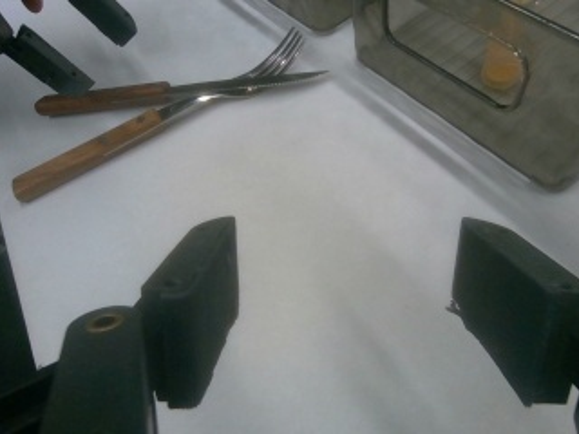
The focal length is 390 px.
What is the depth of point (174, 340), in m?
0.067
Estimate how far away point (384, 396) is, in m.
0.155
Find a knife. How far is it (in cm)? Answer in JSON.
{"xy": [149, 94], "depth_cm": 25.9}
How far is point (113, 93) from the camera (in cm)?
26.3
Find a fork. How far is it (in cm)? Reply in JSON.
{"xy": [35, 183], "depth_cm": 23.4}
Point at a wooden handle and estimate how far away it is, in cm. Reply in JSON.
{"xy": [94, 152], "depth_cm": 23.8}
